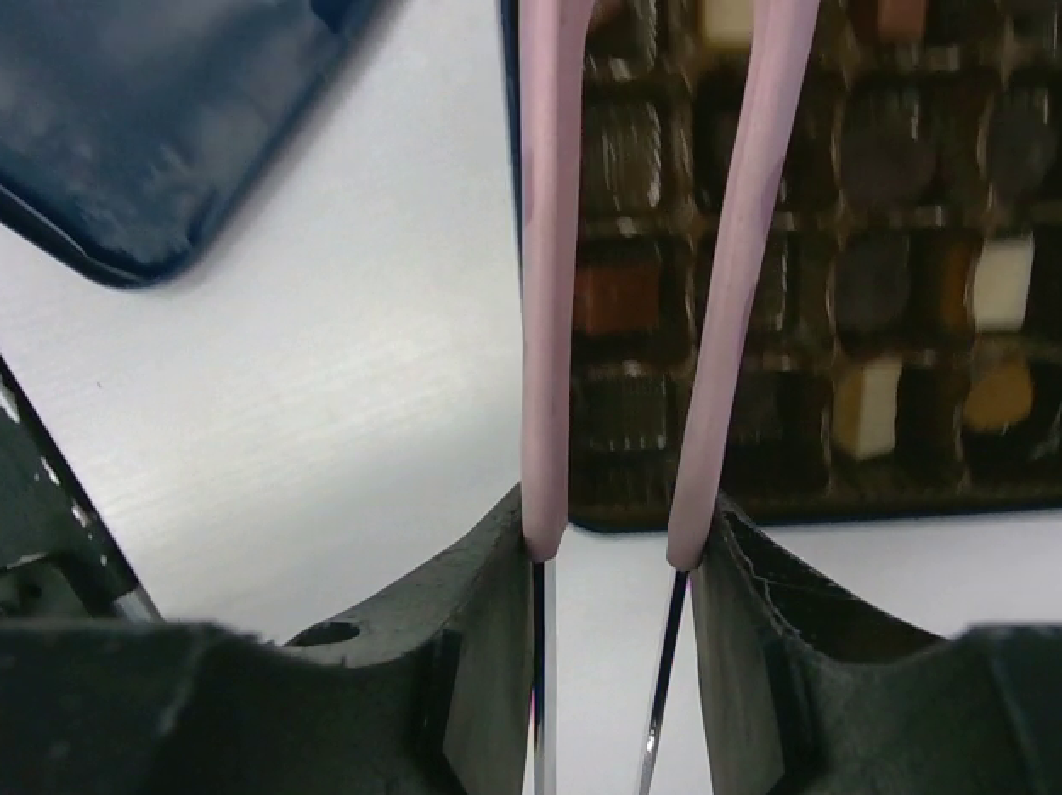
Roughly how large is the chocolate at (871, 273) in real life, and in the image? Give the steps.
Real size ≈ 3.0 cm
Endpoints: (871, 236), (871, 332)
Size in the image = 332 - 236 = 96 px
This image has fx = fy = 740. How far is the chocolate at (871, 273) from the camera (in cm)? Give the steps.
Distance from the camera = focal length * real size / size in the image = 740 * 3.0 / 96 = 23.1 cm
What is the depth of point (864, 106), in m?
0.21
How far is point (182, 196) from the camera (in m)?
0.25
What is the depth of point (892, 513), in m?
0.23
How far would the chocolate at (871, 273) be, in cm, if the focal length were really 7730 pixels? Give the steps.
Distance from the camera = focal length * real size / size in the image = 7730 * 3.0 / 96 = 241.6 cm
